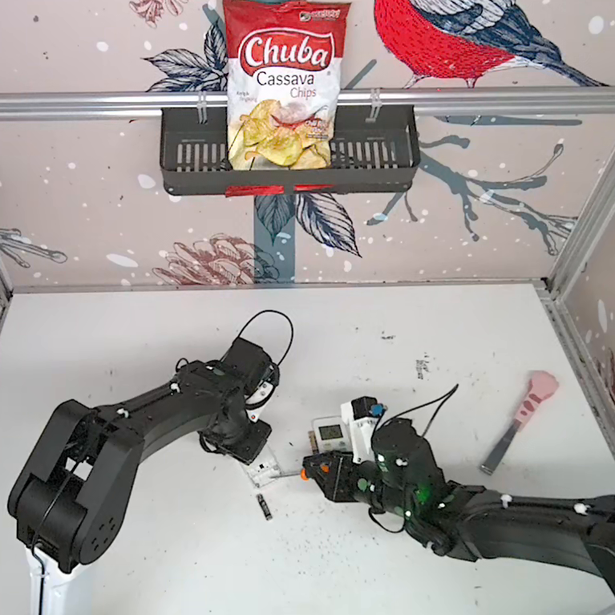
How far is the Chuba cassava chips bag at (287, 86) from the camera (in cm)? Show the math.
Actual size ~ 23.7 cm
Edges: (287, 1), (287, 171)
Size in the image = 171 - 1 = 170 px
Focal length ~ 580 px
Distance = focal length * actual size / size in the image = 580 * 23.7 / 170 = 80.9 cm
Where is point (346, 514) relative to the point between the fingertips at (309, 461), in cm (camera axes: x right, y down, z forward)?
6.2, 8.9, 2.8
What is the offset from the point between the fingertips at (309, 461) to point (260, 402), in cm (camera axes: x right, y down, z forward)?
-7.4, -9.3, -3.6
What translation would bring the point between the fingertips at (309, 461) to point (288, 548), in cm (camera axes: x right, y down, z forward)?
-3.2, 13.1, -0.4
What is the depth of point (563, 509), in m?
0.549
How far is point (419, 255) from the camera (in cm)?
122.8
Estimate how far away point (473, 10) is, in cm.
87.6
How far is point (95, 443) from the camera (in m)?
0.571
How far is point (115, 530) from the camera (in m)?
0.550
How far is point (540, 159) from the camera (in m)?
1.065
